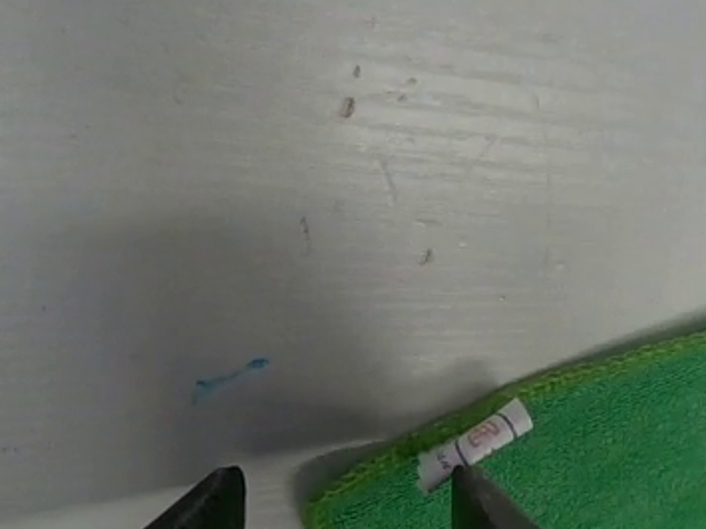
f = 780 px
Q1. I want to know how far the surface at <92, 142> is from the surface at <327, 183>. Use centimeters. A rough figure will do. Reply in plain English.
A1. Straight-line distance, the surface at <92, 142> to the surface at <327, 183>: 4 cm.

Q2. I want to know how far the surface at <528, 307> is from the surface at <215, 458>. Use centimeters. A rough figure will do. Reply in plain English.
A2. Straight-line distance, the surface at <528, 307> to the surface at <215, 458>: 7 cm.

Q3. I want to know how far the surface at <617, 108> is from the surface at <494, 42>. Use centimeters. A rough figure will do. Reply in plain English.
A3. Straight-line distance, the surface at <617, 108> to the surface at <494, 42>: 3 cm.

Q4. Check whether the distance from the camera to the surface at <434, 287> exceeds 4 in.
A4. yep

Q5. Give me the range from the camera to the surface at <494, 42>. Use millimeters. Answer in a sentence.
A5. The surface at <494, 42> has a depth from the camera of 128 mm.

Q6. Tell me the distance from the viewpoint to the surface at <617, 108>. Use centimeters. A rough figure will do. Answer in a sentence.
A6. Measured from the camera, the surface at <617, 108> is 14 cm away.

